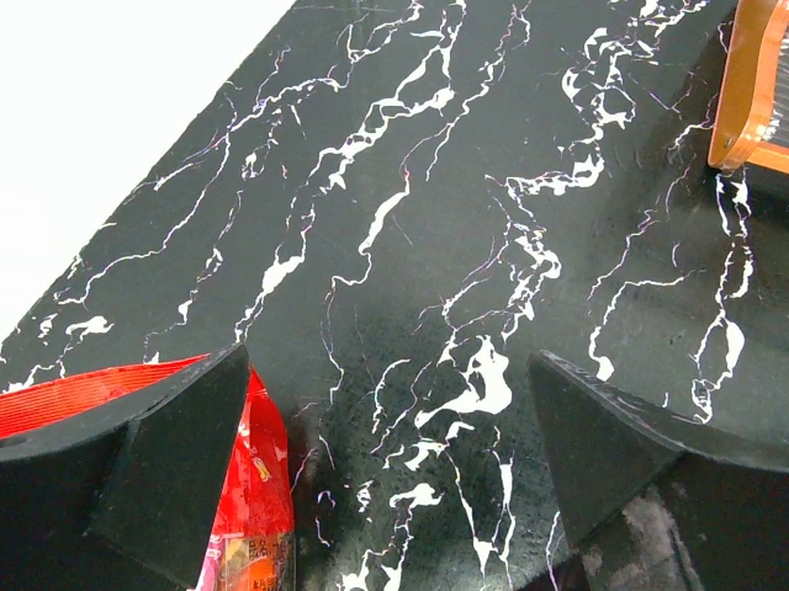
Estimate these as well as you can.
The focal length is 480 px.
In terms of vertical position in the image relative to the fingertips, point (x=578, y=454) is further down.
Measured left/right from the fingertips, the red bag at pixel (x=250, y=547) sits 2 inches left.
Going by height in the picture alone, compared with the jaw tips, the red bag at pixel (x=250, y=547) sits lower.
